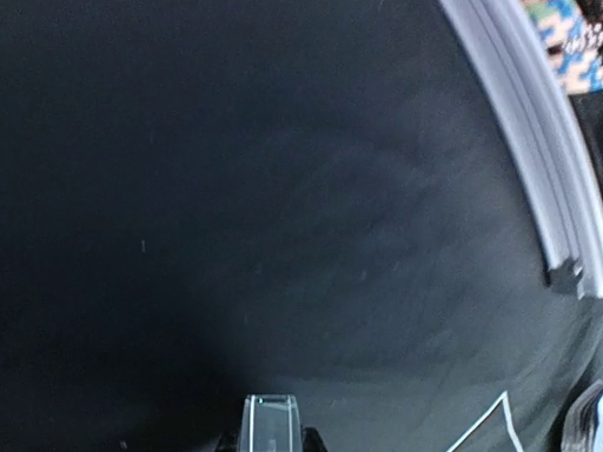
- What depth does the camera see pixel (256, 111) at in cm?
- 11 cm
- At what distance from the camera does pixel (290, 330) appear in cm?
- 11 cm
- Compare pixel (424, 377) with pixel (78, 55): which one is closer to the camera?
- pixel (78, 55)
